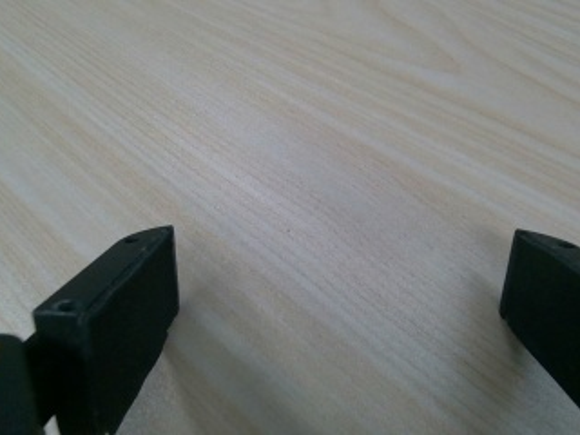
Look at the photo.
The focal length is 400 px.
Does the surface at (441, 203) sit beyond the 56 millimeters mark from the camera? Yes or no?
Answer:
yes
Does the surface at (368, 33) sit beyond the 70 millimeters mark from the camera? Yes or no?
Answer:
yes
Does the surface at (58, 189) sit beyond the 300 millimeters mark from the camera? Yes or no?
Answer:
no
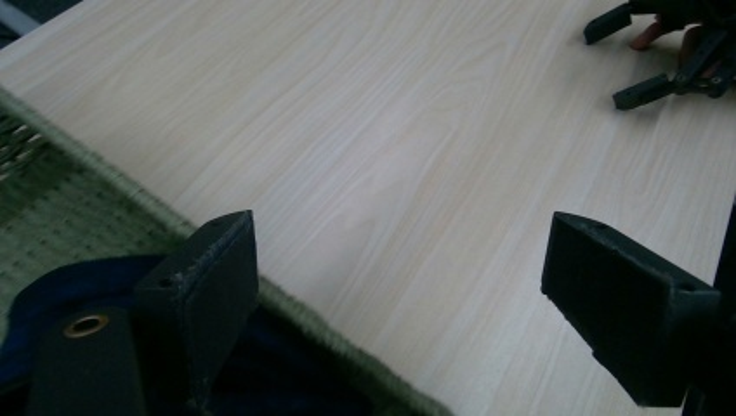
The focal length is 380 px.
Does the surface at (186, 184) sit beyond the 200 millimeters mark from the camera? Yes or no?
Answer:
yes
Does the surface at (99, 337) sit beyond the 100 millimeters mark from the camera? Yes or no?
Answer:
no
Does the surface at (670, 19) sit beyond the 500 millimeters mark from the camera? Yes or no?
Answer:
no
